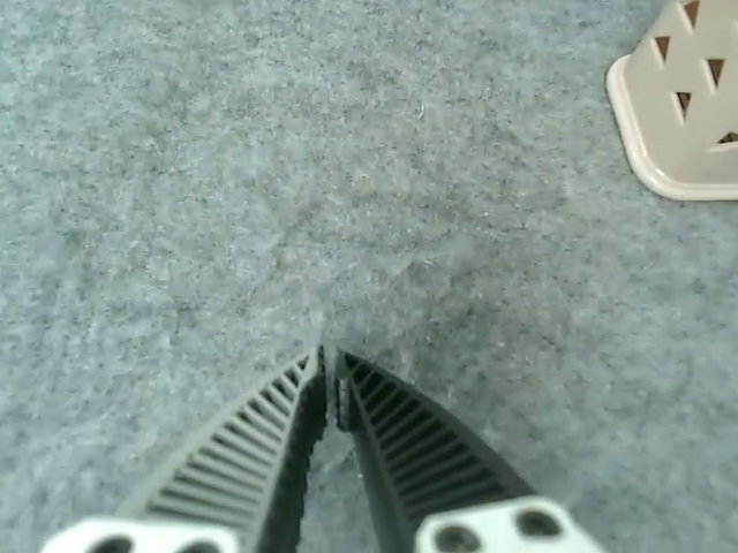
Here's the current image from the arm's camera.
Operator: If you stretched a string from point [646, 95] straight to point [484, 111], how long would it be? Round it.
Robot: Approximately 6 cm.
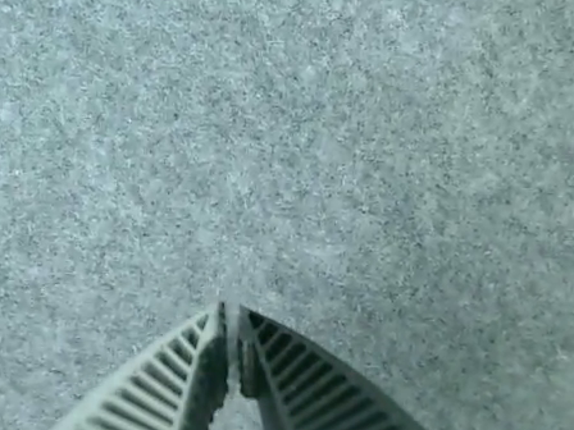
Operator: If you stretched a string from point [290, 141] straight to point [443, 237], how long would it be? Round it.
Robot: Approximately 8 cm.
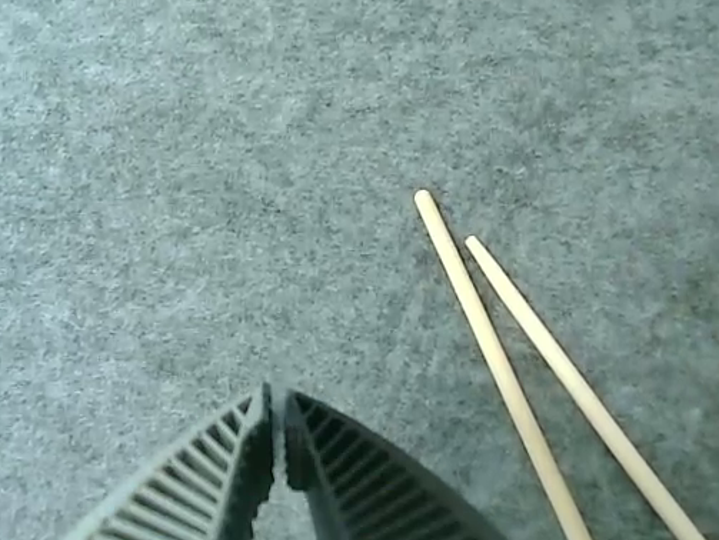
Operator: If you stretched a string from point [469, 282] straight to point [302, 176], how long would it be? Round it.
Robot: Approximately 7 cm.
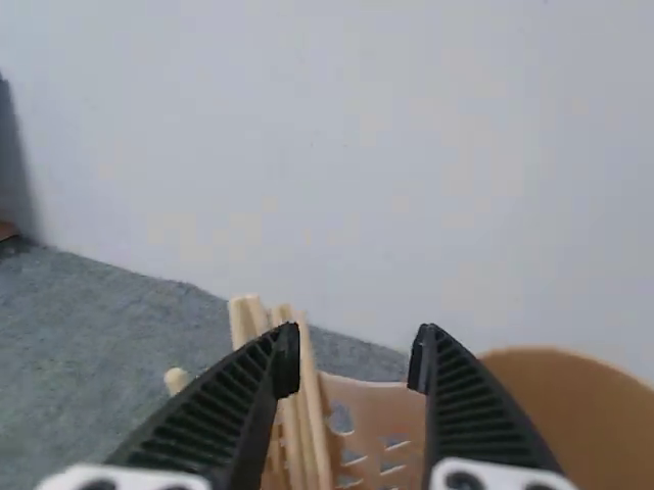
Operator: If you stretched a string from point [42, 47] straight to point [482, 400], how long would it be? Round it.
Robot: Approximately 48 cm.
